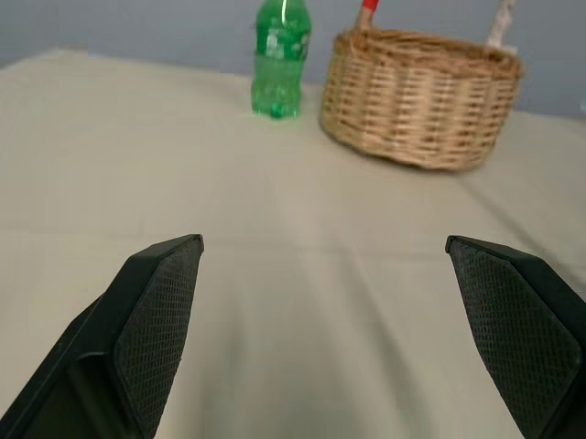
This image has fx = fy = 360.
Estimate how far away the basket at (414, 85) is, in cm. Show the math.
Physical size: about 18.5 cm
Edges: (326, 85), (518, 85)
Size in pixels = 518 - 326 = 192 px
Distance from the camera = focal length * physical size / size in pixels = 360 * 18.5 / 192 = 34.7 cm
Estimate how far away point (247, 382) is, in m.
0.160
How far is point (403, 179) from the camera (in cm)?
34.9
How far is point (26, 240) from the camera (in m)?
0.211
